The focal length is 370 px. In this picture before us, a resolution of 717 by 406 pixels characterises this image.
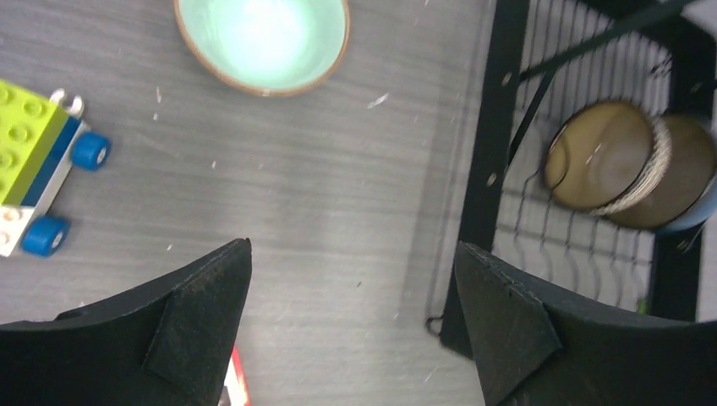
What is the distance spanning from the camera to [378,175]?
0.343 m

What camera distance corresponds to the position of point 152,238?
27.7cm

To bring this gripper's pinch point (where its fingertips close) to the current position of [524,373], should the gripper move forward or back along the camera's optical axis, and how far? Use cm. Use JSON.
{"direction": "back", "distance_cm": 6.3}

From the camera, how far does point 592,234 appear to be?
0.428m

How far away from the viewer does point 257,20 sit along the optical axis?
0.283m

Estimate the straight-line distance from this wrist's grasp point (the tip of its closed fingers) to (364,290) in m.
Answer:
0.194

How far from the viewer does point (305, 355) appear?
313 millimetres

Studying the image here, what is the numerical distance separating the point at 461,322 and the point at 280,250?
6.44 inches

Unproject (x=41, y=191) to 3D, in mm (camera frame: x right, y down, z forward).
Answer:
(-202, -9, 231)

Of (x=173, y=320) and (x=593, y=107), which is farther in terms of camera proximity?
(x=593, y=107)

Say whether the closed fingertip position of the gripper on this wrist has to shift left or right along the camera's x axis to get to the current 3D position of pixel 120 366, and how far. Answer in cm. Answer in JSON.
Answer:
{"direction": "left", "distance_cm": 4.2}

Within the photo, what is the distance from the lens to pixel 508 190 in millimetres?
392

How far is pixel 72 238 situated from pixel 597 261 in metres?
0.520

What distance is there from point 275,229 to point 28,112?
0.565 ft

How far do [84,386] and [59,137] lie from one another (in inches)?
8.90

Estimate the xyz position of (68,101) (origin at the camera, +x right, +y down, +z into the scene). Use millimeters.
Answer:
(-210, -76, 262)

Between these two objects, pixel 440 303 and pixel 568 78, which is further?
pixel 568 78

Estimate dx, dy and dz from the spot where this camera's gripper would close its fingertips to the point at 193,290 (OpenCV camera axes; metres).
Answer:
(-0.041, 0.005, -0.054)

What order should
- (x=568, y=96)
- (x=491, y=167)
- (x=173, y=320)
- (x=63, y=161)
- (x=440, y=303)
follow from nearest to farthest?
(x=173, y=320), (x=63, y=161), (x=491, y=167), (x=440, y=303), (x=568, y=96)

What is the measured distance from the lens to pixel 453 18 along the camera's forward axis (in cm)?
38.0

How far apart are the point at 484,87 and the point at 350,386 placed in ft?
0.993

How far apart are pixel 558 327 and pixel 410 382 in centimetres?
30.8

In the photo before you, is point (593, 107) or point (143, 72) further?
point (593, 107)

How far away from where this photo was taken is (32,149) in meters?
0.202

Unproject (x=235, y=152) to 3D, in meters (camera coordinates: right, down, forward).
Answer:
(-0.101, -0.043, 0.300)

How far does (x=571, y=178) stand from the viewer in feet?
1.257

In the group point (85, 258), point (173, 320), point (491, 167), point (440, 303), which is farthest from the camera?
point (440, 303)
